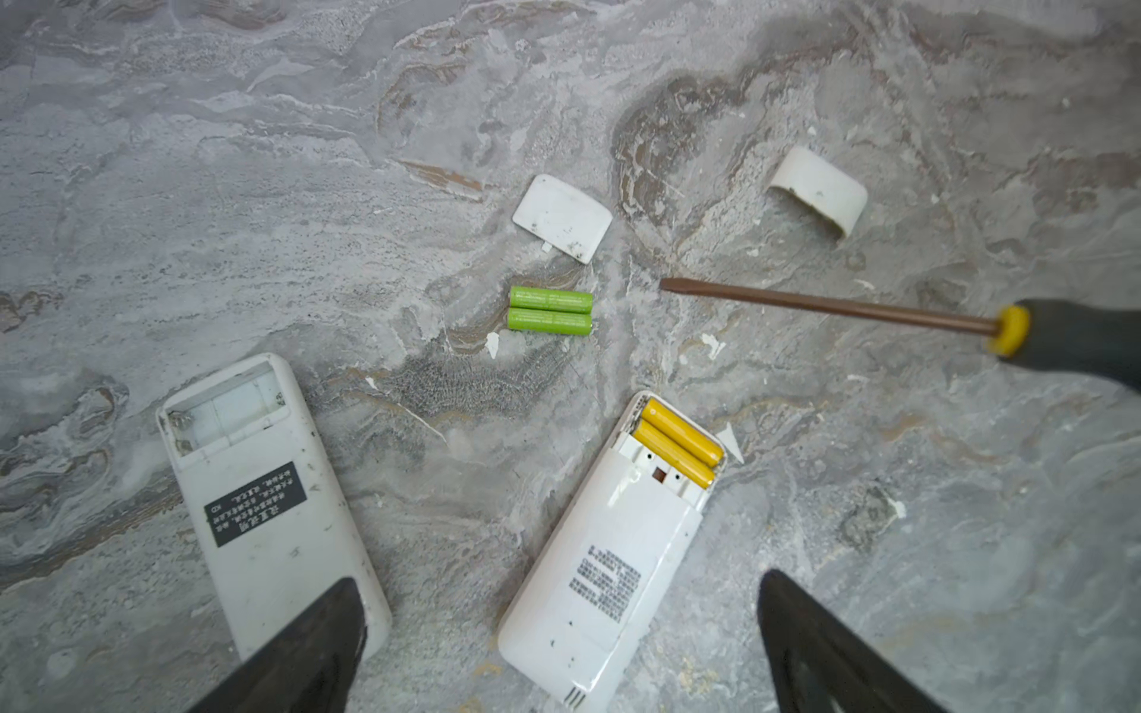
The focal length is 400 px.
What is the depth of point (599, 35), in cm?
25.6
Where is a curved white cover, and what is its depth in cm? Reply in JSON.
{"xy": [815, 188], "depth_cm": 23.1}
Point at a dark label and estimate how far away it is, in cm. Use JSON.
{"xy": [265, 494], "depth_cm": 16.8}
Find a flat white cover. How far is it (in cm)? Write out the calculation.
Pixel: (562, 215)
Opposite edges: (523, 196), (602, 238)
Apparent span = sqrt((602 - 523)**2 + (238 - 196)**2) = 89 px
Physical span ~ 4.8 cm
Distance from the camera = focal length * physical span / apparent span = 400 * 4.8 / 89 = 21.6 cm
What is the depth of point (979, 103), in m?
0.27
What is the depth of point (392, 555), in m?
0.18
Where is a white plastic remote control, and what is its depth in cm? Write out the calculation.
Pixel: (617, 556)
Opposite edges: (559, 520), (669, 584)
Apparent span = sqrt((669 - 559)**2 + (584 - 520)**2) = 127 px
Physical span ~ 5.5 cm
Distance from the camera = focal length * physical span / apparent span = 400 * 5.5 / 127 = 17.3 cm
